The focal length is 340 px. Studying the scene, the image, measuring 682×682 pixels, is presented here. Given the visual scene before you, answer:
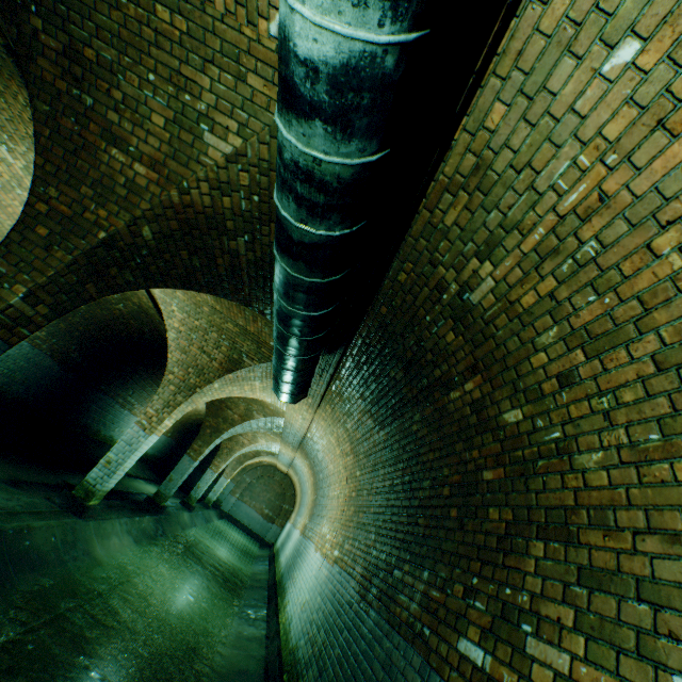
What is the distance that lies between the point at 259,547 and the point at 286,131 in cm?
2522

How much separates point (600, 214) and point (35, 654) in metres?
6.55

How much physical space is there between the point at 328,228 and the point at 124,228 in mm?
2444

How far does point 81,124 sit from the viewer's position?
3.26m

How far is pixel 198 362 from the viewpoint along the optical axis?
7719 mm

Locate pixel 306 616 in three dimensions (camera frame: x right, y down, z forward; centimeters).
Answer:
(-61, 485, 600)

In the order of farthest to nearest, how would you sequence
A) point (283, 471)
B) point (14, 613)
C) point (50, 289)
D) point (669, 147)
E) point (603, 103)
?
point (283, 471) → point (14, 613) → point (50, 289) → point (603, 103) → point (669, 147)

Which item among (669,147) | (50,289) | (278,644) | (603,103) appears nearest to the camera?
(669,147)

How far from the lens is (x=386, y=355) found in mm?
4387

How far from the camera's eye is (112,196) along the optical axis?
3301mm

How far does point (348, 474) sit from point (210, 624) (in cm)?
403

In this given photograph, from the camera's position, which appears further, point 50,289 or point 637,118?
point 50,289

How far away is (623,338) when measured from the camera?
1.71 m

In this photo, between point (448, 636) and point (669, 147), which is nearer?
point (669, 147)

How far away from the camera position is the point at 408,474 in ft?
14.2

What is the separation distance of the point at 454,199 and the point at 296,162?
1259mm

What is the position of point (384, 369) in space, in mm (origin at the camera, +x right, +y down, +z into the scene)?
(583, 382, 4609)

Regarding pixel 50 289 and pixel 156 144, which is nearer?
pixel 156 144

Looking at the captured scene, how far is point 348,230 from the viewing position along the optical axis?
215cm

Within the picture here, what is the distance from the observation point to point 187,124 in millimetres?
2953

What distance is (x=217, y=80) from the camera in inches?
106

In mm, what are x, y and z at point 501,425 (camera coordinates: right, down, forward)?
(1233, 651, 2621)

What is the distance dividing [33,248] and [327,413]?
239 inches
